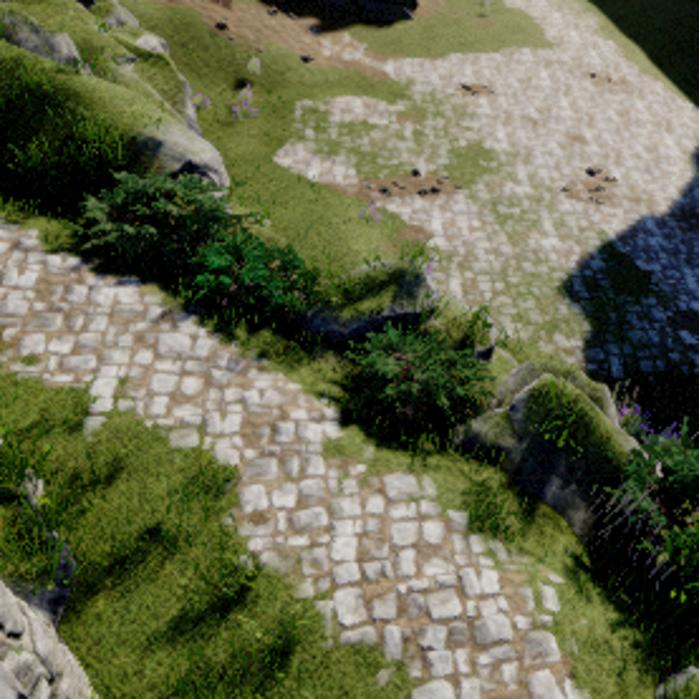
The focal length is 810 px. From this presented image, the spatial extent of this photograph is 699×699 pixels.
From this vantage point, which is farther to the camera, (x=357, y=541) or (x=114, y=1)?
(x=114, y=1)

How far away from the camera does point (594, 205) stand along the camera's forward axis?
66.6 ft

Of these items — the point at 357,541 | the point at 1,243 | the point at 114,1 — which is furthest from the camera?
the point at 114,1

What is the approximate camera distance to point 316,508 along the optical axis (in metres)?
9.53

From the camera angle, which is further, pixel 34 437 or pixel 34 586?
pixel 34 437

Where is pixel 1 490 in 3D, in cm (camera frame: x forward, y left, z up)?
(934, 345, -146)

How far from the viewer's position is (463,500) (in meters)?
9.64

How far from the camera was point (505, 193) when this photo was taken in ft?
68.2

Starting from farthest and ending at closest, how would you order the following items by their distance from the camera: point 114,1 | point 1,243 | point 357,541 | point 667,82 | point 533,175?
1. point 667,82
2. point 114,1
3. point 533,175
4. point 1,243
5. point 357,541

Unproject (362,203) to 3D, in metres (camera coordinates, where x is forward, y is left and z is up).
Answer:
(20.02, -0.45, 3.57)

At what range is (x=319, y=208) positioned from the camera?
1953 centimetres

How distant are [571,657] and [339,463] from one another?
3.65 m

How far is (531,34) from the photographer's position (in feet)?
107

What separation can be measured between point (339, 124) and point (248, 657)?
18.5m

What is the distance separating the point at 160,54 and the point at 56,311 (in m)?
12.5

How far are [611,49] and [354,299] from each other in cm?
2448

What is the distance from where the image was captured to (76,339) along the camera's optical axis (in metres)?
11.7

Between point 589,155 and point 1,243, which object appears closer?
point 1,243

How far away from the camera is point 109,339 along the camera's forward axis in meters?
11.8

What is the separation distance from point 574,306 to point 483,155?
7685 mm

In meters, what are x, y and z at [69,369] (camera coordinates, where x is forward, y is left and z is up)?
(11.25, 3.38, -0.25)

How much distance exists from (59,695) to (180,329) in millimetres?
6085

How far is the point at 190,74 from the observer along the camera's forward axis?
25231 mm
